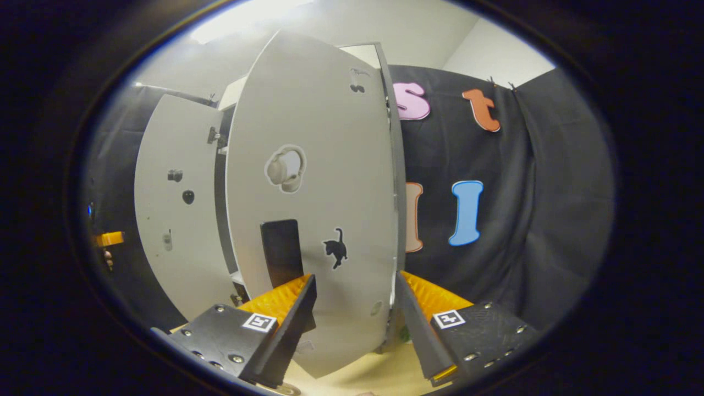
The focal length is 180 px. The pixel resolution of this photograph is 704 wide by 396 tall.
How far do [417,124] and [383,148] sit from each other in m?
0.487

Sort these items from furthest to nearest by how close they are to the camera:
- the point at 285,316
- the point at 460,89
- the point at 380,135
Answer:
1. the point at 460,89
2. the point at 380,135
3. the point at 285,316

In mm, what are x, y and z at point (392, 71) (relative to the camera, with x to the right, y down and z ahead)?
(196, -738, 635)

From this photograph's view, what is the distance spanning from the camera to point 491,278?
25.76 inches

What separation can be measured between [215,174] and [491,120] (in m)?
1.167

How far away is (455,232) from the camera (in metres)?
0.677

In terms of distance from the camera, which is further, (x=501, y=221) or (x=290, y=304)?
(x=501, y=221)

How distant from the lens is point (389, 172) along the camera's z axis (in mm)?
309

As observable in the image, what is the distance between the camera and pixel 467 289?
0.687 meters

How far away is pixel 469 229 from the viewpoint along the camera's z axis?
0.663 meters

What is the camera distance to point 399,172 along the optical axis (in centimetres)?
31.3

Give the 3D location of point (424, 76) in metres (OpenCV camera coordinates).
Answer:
(0.359, -0.720, 0.617)

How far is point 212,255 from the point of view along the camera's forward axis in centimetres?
37.7

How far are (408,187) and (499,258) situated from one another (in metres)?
0.670

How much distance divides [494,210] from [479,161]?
26.5 centimetres

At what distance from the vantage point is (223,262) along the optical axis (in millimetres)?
412

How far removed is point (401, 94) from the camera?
636 mm

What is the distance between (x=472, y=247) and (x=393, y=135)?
0.714 meters

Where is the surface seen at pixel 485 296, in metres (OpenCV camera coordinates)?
(0.763, 0.613, 0.664)

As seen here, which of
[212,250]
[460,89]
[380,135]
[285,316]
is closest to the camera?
[285,316]

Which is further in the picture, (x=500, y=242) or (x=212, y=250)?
(x=500, y=242)

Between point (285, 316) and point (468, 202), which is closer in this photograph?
point (285, 316)

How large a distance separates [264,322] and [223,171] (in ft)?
1.834
